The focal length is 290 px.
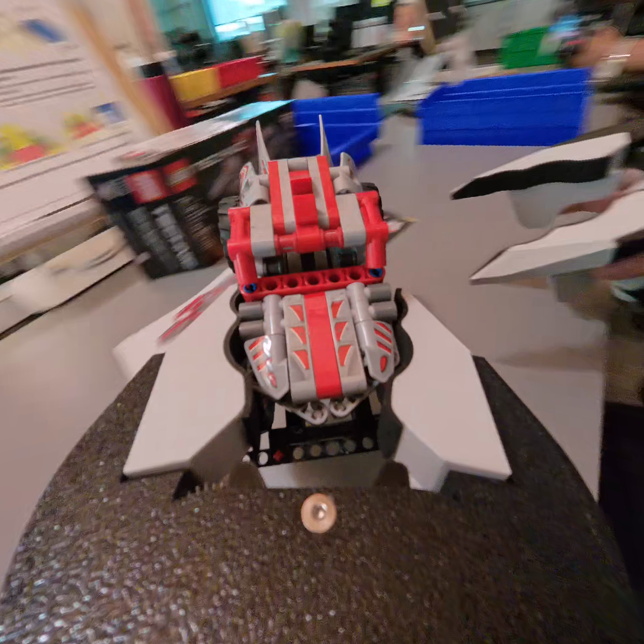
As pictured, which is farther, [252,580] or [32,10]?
[32,10]

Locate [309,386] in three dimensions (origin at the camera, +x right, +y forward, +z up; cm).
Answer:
(-0.4, 9.1, -2.0)

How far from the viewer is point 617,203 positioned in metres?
0.153

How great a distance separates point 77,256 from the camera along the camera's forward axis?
1.566 feet

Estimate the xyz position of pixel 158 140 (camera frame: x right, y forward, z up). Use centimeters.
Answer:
(-21.7, 37.2, 24.1)

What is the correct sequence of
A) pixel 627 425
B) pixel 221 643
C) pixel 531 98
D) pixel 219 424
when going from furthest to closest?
pixel 531 98 → pixel 627 425 → pixel 219 424 → pixel 221 643

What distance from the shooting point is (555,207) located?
21.8 cm

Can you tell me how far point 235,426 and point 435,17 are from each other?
134.3 cm

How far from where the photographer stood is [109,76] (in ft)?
1.242

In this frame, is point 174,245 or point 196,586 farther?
point 174,245

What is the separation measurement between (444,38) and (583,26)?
379 mm

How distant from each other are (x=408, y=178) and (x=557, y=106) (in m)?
0.271

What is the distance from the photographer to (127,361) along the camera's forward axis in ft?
0.975

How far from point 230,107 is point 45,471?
90.76 inches

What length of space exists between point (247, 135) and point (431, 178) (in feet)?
1.028

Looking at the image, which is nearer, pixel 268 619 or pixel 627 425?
pixel 268 619

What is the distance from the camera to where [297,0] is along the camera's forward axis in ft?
15.736

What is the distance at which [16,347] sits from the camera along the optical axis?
0.346 m

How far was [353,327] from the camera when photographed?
0.100 metres

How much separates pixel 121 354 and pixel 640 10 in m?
2.070

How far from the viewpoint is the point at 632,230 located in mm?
141

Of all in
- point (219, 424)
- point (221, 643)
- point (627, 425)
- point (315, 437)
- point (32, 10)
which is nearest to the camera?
point (221, 643)

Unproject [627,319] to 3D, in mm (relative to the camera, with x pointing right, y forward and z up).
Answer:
(1154, 1087, 12)
